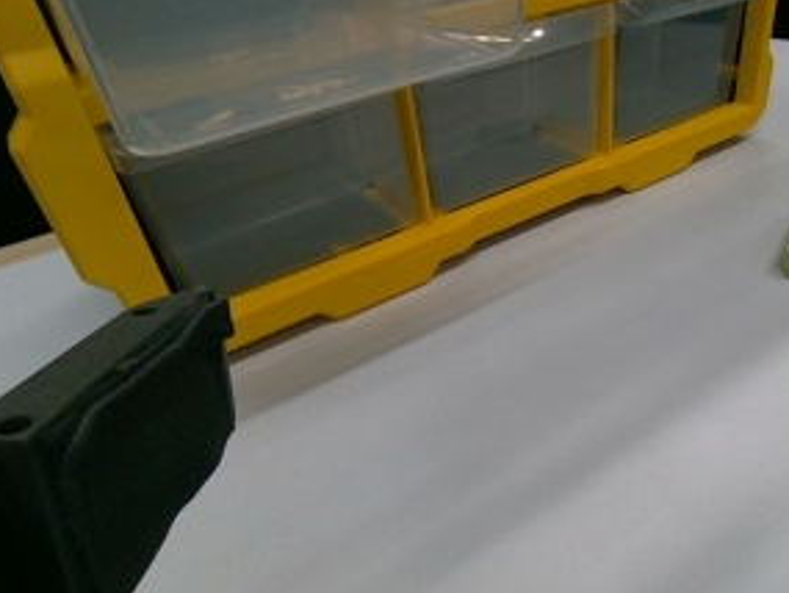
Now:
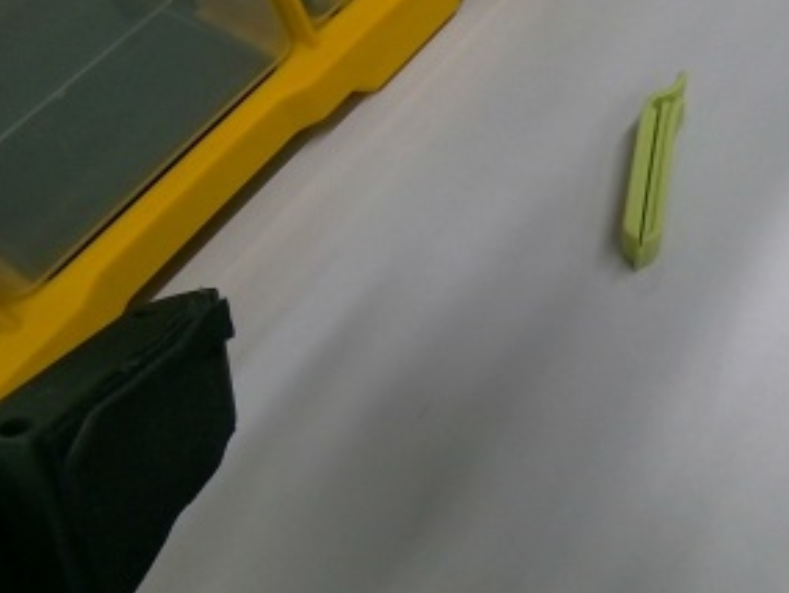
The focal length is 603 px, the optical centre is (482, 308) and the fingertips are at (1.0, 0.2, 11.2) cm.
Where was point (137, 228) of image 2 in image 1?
[496, 204]
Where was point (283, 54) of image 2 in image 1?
[589, 155]
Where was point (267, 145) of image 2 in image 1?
[568, 194]
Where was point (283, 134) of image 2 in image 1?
[578, 192]
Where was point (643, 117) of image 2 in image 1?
out of view
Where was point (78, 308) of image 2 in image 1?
[459, 228]
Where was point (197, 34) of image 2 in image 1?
[536, 143]
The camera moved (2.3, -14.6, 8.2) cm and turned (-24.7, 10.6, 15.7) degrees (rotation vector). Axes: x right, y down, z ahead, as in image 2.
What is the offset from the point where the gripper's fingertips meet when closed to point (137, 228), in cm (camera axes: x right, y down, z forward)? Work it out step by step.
Match in image 1: (496, 204)
Lens distortion: small
With the camera's turn undone = (496, 204) rotated by (24.7, -10.6, -15.7) degrees = (298, -91)
Shift in y = -91 - 228 = -319 px
Pixels from centre = -91 - 308 = -399 px
Depth = (focal length * move down - pixels from centre * move ahead) / shift = (603 * (-14.6) - (-399) * 8.2) / (-319) = (-8803.8 - (-3271.8)) / (-319) = -5532 / (-319) = 17.3 cm
Right of the camera = (x - centre x) * depth / focal length = (137 - 482) * 17.3 / 603 = -9.9 cm
Down from the camera = (y - centre y) * depth / focal length = (228 - 308) * 17.3 / 603 = -2.3 cm
From the fingertips = (right, down, depth) - fingertips = (-9.9, -2.3, 17.3) - (1.0, 0.2, 11.2) = (-10.9, -2.5, 6.1) cm
Between the fingers? no
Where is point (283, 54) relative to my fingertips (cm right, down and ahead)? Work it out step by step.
Match in image 1: (589, 155)
Lens distortion: small
With the camera's turn undone = (589, 155) rotated by (24.7, -10.6, -15.7) degrees = (390, -187)
Shift in y = -187 - 54 = -241 px
Pixels from centre = -187 - 308 = -495 px
Depth = (focal length * move down - pixels from centre * move ahead) / shift = (603 * (-14.6) - (-495) * 8.2) / (-241) = (-8803.8 - (-4059)) / (-241) = -4744.8 / (-241) = 19.7 cm
Right of the camera = (x - centre x) * depth / focal length = (283 - 482) * 19.7 / 603 = -6.5 cm
Down from the camera = (y - centre y) * depth / focal length = (54 - 308) * 19.7 / 603 = -8.3 cm
From the fingertips = (right, down, depth) - fingertips = (-6.5, -8.3, 19.7) - (1.0, 0.2, 11.2) = (-7.5, -8.5, 8.5) cm
Between the fingers? no
